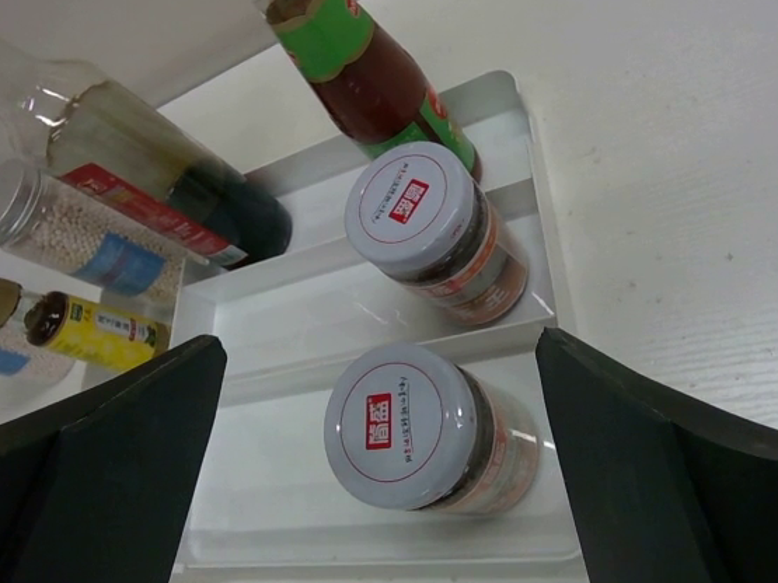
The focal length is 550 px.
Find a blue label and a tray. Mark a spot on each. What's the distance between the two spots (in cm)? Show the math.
Blue label: pixel (122, 266), depth ≈ 39.1 cm
Tray: pixel (293, 316), depth ≈ 38.1 cm
Difference in the image plane ≈ 12.9 cm
Depth difference = 39.1 − 38.1 = 1.0 cm
Distance = √(difference in the image plane² + depth difference²) = √(12.9² + 1.0²) = 12.9 cm
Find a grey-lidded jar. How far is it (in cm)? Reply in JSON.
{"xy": [28, 215], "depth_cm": 33.7}
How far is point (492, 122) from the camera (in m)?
0.360
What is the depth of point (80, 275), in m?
0.381
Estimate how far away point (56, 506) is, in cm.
7.7
